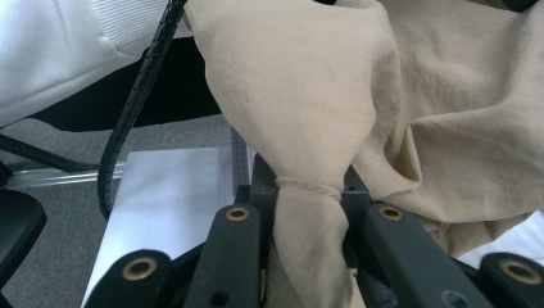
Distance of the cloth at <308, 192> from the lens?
7.9 centimeters
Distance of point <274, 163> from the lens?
8.5 centimeters
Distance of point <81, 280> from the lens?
87.9 centimeters
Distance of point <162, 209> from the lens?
26.2 centimeters
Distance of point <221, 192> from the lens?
27.6 centimeters
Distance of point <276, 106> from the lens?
8.5 centimeters
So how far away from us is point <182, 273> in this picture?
6.6 centimeters
